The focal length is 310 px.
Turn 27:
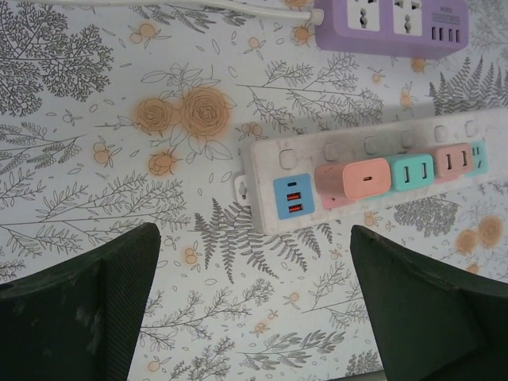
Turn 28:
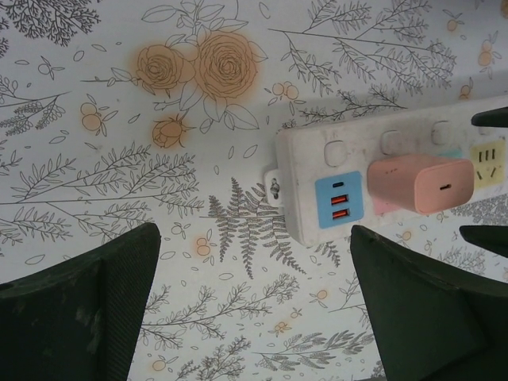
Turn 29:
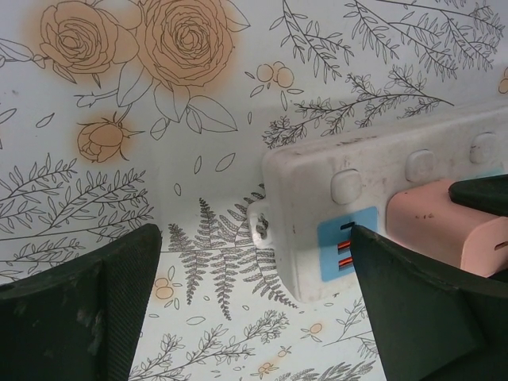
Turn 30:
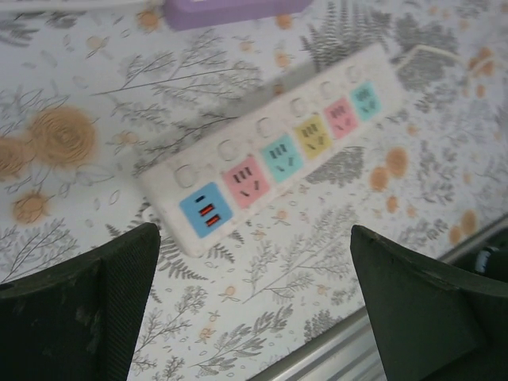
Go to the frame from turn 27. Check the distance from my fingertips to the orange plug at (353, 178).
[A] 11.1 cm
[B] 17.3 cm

A

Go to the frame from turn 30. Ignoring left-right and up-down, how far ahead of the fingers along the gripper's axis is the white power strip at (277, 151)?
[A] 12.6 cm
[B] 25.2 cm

A

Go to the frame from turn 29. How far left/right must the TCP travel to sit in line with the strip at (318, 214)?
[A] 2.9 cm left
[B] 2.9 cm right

B

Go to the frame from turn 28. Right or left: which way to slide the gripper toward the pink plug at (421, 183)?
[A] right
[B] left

A

